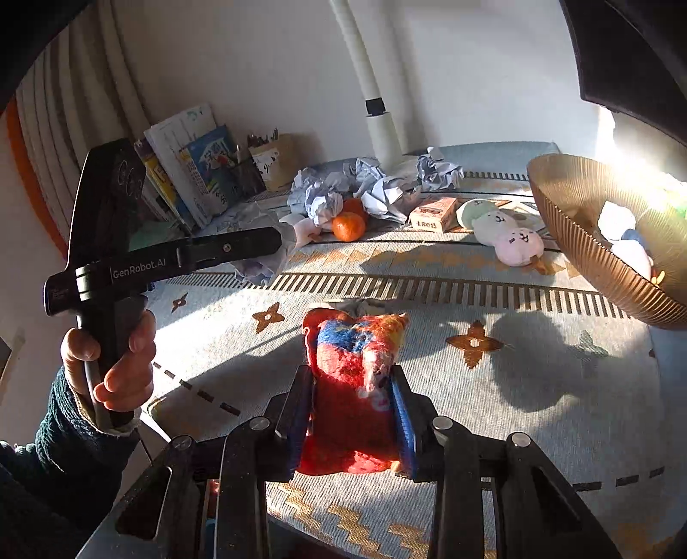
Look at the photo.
### Checking: how far is the surface at 486,186 from my camera right now in mm? Leave out the unit.
332

### Let me check the distance from the surface at 180,112 to the surface at 352,453. (in mm) Leave out the unit.
745

### Please tell me the depth of the surface at 476,390 as seen from the camera. (in mm) Leave out the unit.
159

### Is it the case that the surface at 298,433 lies farther from the camera than the surface at 329,152? Reply YES or NO.
NO

